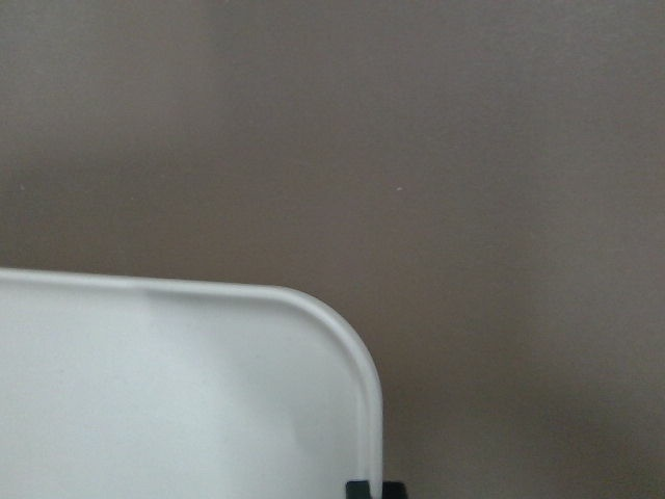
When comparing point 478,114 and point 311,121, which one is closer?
point 478,114

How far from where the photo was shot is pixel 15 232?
11.48 inches

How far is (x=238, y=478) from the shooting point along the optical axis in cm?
21.0

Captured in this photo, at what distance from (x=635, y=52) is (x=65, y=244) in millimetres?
303

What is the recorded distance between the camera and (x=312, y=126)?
232 millimetres

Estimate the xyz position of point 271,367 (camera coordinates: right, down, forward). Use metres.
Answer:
(-0.028, 0.054, 0.218)

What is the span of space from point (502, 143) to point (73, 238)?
240 millimetres

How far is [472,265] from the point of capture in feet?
0.72

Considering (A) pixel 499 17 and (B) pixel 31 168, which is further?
(B) pixel 31 168

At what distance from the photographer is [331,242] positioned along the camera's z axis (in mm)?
238

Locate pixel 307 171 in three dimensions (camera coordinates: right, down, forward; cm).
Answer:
(-1.3, -3.8, 23.6)

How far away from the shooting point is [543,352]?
21.8 centimetres

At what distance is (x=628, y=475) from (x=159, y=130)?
0.923ft

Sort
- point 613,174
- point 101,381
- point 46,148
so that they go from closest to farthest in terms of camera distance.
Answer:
point 613,174
point 101,381
point 46,148

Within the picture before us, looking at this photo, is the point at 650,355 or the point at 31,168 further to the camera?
the point at 31,168

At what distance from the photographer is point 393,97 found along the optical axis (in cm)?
22.0

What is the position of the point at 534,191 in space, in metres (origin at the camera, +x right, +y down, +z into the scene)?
(0.088, -0.025, 0.210)

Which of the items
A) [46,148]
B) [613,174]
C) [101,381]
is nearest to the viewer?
[613,174]

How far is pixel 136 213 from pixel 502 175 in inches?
7.54

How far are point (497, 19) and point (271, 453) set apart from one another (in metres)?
0.21

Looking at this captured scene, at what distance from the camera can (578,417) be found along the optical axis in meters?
0.22

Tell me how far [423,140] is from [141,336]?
0.16 meters

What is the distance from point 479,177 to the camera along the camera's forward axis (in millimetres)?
215
